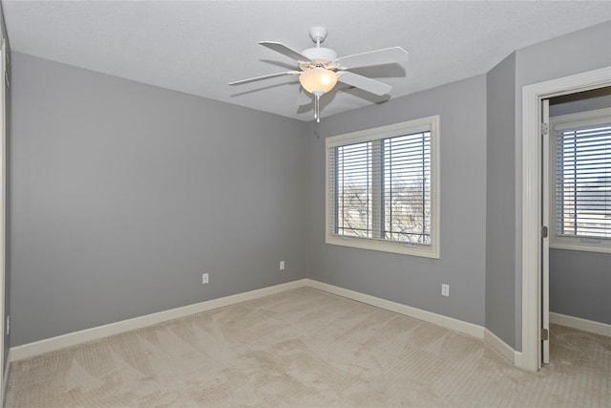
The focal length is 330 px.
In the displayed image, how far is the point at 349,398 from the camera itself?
86.0 inches

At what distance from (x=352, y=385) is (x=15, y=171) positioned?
3158 millimetres

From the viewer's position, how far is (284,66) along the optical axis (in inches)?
114

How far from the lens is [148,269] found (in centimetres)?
344

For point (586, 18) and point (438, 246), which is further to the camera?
point (438, 246)

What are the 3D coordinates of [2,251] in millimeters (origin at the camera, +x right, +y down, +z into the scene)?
(-1741, 274, 1879)

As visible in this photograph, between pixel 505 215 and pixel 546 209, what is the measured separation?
291 millimetres

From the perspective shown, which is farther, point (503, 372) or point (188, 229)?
point (188, 229)

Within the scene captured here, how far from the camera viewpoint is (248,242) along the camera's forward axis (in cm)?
429

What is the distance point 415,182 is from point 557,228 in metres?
1.51

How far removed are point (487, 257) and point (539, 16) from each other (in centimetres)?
198

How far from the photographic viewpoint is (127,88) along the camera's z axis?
3.28 meters

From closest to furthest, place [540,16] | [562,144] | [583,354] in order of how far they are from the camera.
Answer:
1. [540,16]
2. [583,354]
3. [562,144]

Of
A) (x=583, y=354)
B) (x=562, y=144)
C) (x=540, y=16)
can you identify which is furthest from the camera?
(x=562, y=144)

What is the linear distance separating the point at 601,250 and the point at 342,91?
3.01 metres

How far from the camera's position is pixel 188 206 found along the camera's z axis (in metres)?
3.73

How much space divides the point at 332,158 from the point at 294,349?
2639mm

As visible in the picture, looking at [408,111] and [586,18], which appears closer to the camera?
[586,18]

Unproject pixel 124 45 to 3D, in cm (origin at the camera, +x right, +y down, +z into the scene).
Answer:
(-142, -125, 257)

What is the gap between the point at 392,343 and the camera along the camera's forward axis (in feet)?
9.89

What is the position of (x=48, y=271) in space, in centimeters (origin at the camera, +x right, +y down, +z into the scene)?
(-223, 59, 283)

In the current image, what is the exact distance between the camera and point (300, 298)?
14.3 ft

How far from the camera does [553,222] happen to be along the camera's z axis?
3477mm
